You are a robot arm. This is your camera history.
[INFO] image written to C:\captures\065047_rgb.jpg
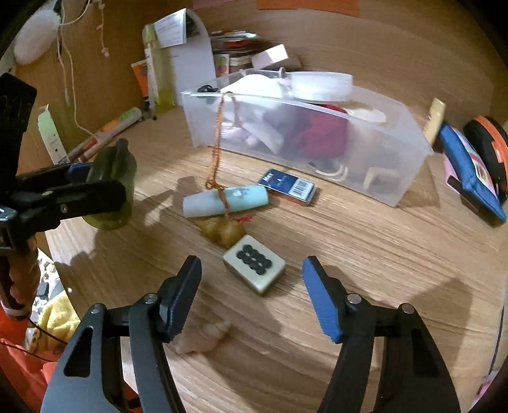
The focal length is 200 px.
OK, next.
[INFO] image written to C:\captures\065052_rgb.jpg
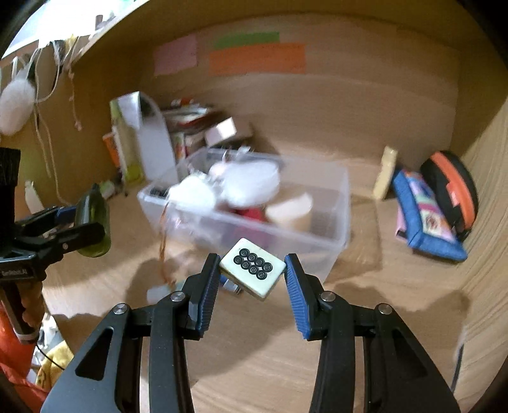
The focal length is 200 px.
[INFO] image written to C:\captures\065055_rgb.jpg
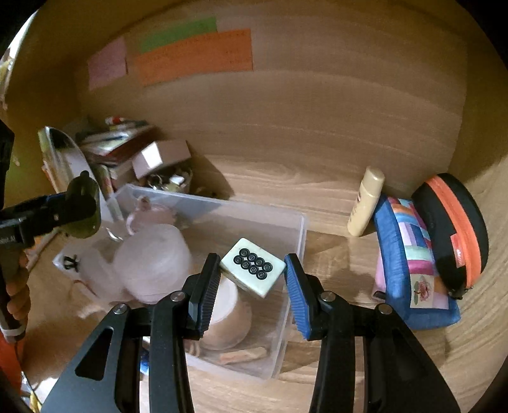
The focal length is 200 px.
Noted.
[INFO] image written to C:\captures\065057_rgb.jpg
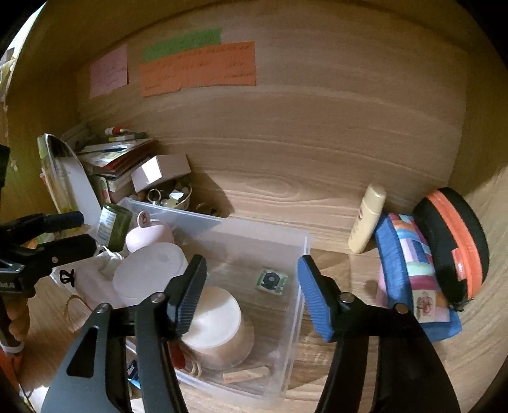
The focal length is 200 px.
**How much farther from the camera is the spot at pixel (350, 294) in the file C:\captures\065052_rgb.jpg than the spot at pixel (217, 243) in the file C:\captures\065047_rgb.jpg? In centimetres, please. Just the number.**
4

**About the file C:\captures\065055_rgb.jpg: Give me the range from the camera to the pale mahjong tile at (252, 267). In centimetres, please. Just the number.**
11

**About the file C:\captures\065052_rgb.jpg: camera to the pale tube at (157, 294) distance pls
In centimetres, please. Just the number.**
19

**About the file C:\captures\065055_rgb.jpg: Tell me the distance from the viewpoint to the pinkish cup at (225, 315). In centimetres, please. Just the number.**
12

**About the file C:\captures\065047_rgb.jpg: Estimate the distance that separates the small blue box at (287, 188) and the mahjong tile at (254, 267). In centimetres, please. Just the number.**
9

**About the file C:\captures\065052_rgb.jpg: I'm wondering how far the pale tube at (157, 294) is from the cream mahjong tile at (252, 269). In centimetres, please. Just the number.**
14

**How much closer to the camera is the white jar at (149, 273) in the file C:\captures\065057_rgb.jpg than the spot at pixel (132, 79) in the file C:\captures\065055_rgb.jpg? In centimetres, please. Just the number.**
12

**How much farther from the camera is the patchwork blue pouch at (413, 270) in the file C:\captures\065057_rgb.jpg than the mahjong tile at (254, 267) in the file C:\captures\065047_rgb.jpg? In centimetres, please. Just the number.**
3

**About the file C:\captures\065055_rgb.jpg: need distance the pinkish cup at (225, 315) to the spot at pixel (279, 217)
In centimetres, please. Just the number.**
11

